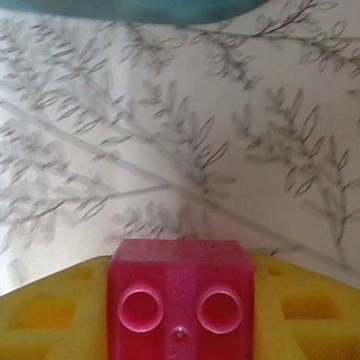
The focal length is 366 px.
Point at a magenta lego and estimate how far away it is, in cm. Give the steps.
Pixel: (182, 286)
Opposite edges: (107, 299), (254, 299)
Span in pixels = 254 − 107 = 147 px
True span ≈ 2.9 cm
Distance from the camera = focal length × true span ÷ span in pixels = 366 × 2.9 ÷ 147 = 7.2 cm
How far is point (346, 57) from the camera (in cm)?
10.1
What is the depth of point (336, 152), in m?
0.100
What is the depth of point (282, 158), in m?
0.103
